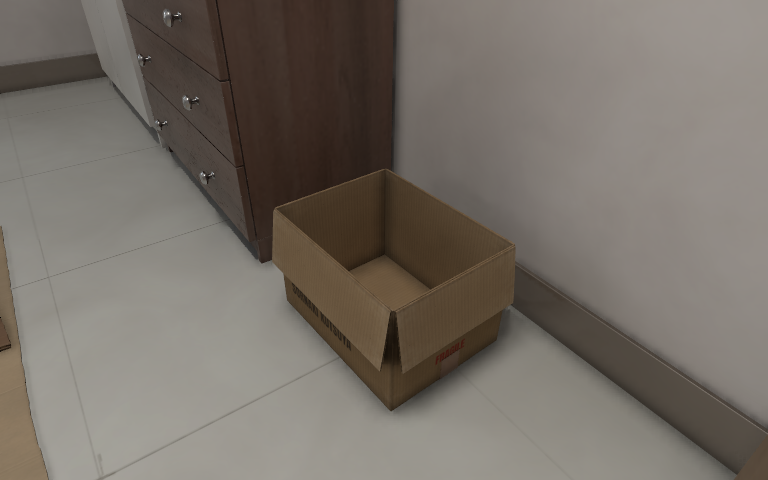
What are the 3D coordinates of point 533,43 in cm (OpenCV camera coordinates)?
(25.3, -33.3, 85.0)

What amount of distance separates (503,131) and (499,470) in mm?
604

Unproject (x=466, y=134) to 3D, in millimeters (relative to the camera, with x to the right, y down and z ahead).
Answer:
(174, -223, 1061)

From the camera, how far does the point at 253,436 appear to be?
84.3cm

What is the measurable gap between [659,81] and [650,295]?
341 millimetres

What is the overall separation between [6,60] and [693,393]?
107.21 inches

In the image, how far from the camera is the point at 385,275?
1186 millimetres

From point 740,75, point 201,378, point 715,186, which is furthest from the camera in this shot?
point 201,378

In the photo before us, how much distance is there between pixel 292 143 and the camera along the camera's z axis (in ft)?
3.66

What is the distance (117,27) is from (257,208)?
0.93m

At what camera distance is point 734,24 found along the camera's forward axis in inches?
23.88

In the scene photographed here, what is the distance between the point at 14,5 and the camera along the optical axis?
2095 mm

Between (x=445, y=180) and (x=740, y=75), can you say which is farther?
(x=445, y=180)

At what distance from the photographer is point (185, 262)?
1.23m

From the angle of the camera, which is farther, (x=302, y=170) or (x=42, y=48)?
(x=42, y=48)

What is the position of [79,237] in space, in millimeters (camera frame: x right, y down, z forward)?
(-796, -7, 1312)

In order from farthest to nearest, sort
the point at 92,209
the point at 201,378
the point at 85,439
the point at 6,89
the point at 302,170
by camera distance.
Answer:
the point at 6,89, the point at 92,209, the point at 302,170, the point at 201,378, the point at 85,439

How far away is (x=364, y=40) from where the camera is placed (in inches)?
43.16

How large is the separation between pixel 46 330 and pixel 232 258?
40.8 cm

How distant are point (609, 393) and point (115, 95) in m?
2.23

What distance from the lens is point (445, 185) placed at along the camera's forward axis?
1.18 metres

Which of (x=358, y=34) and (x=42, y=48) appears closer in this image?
(x=358, y=34)

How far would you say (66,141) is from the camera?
179.9 cm
